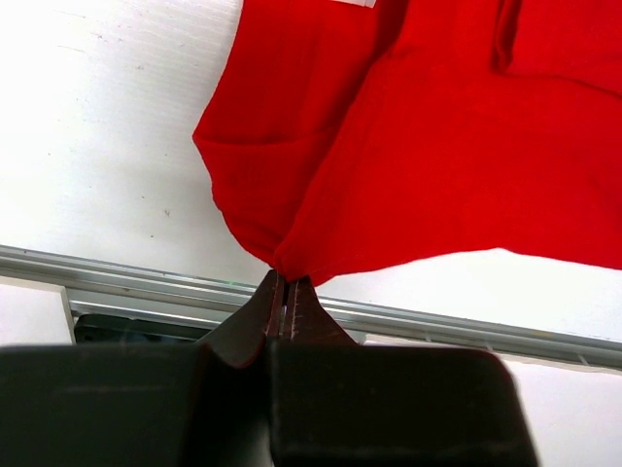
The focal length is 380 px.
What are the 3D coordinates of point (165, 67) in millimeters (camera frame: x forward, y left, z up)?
(162, 59, 72)

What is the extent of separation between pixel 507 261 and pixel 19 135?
0.28 m

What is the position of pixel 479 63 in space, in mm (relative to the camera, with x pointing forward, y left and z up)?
(159, -74, 73)

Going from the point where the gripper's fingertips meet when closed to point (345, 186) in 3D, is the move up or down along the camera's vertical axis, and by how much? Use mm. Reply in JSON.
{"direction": "up", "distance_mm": 41}

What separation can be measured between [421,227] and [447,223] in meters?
0.01

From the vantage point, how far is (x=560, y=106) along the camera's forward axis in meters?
0.17

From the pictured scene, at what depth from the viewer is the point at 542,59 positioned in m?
0.15

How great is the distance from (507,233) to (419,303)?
0.249 feet

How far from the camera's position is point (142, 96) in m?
0.17

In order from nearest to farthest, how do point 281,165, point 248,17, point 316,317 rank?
1. point 316,317
2. point 248,17
3. point 281,165

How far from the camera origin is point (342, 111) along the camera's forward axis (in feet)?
0.55

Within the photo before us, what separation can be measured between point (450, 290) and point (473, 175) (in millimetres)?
93

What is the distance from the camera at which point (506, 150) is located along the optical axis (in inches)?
7.22

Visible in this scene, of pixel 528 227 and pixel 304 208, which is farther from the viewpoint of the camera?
pixel 528 227

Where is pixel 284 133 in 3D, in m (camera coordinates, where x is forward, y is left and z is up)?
(0.171, 0.009, 0.046)

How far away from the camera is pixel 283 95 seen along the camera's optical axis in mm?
162

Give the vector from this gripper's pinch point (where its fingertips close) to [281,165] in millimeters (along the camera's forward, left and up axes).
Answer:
(28, 5, 50)

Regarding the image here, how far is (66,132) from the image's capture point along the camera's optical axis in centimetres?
18.0

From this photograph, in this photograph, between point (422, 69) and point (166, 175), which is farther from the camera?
point (166, 175)

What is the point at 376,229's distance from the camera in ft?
0.67

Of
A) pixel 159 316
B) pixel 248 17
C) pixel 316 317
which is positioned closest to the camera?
pixel 316 317

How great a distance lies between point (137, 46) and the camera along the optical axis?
156mm

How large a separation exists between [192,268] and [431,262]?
0.487ft

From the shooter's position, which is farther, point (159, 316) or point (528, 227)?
point (159, 316)

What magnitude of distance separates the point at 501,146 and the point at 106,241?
8.66 inches

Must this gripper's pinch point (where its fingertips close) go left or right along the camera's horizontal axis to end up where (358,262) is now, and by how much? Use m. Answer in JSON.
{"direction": "right", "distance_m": 0.036}

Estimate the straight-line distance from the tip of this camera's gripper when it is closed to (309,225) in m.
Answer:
0.04
